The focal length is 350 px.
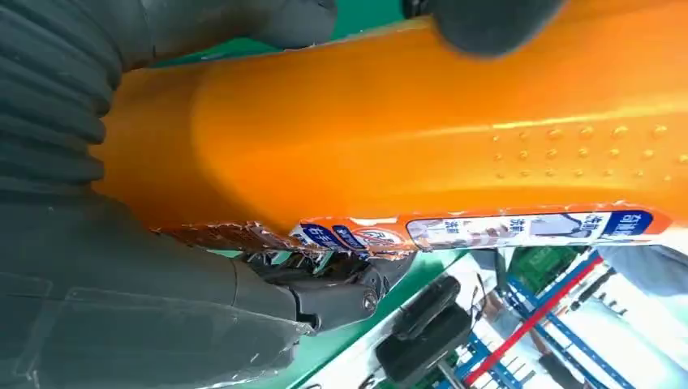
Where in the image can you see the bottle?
[423,121]

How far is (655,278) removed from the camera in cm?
75.7

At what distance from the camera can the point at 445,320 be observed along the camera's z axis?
0.877 m

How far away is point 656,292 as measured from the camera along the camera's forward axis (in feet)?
2.511

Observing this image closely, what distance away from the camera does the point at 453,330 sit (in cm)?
87.3

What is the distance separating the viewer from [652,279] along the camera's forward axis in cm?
76.2

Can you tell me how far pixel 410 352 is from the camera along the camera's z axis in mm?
872

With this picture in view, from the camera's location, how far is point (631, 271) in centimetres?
77.8

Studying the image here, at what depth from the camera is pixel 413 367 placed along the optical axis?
872mm
